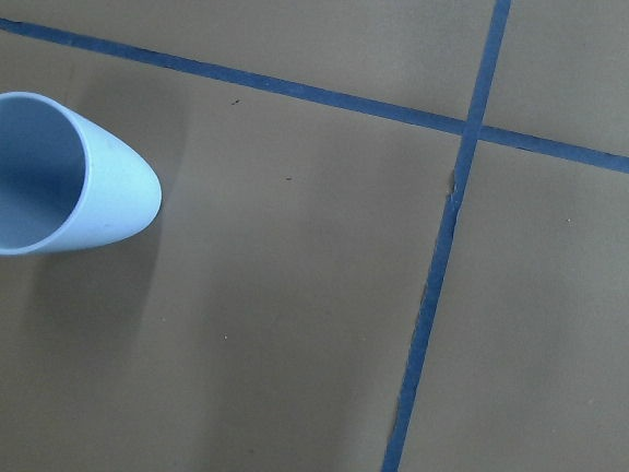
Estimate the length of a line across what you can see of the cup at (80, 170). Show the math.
Actual span ≈ 6.8 cm
Opposite edges: (80, 116), (80, 248)
Apparent span = 248 - 116 = 132 px
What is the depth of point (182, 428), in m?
0.326
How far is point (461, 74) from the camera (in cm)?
33.5
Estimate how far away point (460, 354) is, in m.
0.319
